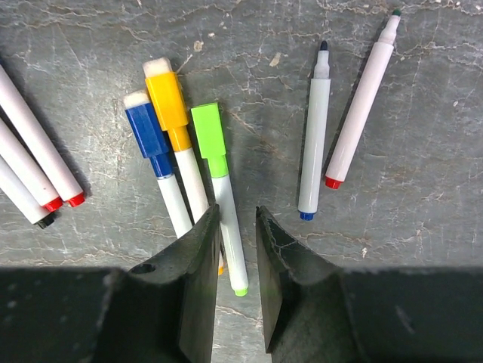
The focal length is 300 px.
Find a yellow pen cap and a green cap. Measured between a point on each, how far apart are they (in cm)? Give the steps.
Yellow pen cap: pixel (161, 81), depth: about 12.8 cm
Green cap: pixel (207, 121), depth: about 13.3 cm
Difference across the image: about 2.5 cm
Depth difference = 13.3 - 12.8 = 0.5 cm
Distance = sqrt(difference across the image^2 + depth difference^2) = sqrt(2.5^2 + 0.5^2) = 2.5 cm
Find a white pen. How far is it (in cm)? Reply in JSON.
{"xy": [381, 52], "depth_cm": 13.4}
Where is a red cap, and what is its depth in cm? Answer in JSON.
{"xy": [54, 204], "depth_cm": 14.6}
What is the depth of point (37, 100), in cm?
13.8
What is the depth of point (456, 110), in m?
0.151
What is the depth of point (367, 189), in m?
0.161
